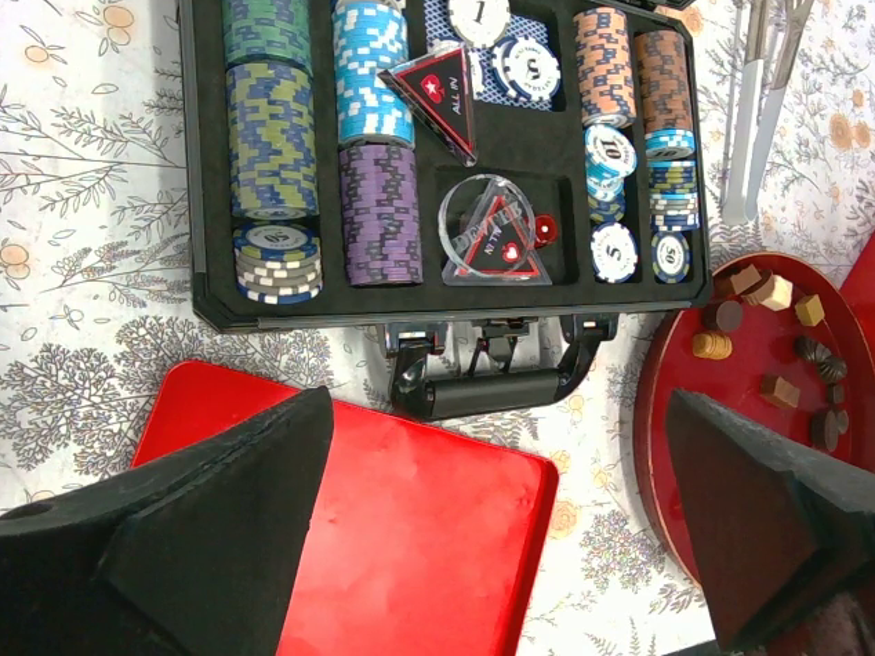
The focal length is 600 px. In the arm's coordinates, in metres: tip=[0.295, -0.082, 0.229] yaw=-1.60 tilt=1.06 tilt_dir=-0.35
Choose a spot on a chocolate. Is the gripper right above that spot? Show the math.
Chocolate: at (780, 391)
Spot straight below the gripper: (314, 396)
Offset right in the image ≈ 0.387 m
Offset up in the image ≈ 0.004 m
Image right, in the arm's axes = (cos(yaw), sin(yaw)) = (cos(-1.60), sin(-1.60)) = (-0.029, -1.000)
Image up, in the arm's axes = (-sin(yaw), cos(yaw)) = (1.000, -0.029)
Move = offset right × image right + offset up × image up = 0.387 × (-0.029, -1.000) + 0.004 × (1.000, -0.029) = (-0.007, -0.387) m
Target = tip + move = (0.295, -0.082) + (-0.007, -0.387) = (0.288, -0.469) m
Distance to move = √((-0.007)² + (-0.387)²) = 0.387 m
Lined up (within 0.02 m)? 0.387 ≥ 0.02, so no
